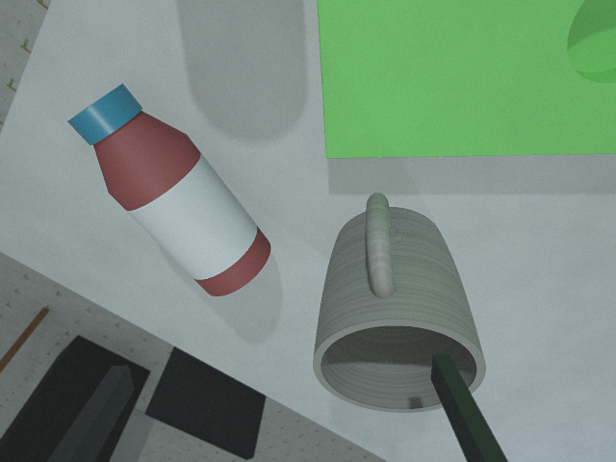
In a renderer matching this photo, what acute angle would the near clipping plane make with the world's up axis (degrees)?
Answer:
50 deg
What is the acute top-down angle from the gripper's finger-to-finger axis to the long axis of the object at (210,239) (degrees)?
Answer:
62 deg
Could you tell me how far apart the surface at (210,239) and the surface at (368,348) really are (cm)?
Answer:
11.1 cm
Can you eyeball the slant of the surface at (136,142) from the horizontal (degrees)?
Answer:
51 deg
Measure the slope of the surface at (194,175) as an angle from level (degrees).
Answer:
72 deg
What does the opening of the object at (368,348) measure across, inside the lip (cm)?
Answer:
7.0 cm
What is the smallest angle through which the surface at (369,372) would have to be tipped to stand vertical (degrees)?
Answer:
1 deg
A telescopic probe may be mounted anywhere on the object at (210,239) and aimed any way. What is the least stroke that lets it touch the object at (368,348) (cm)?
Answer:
3.4 cm
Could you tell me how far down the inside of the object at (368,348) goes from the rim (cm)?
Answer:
7.9 cm
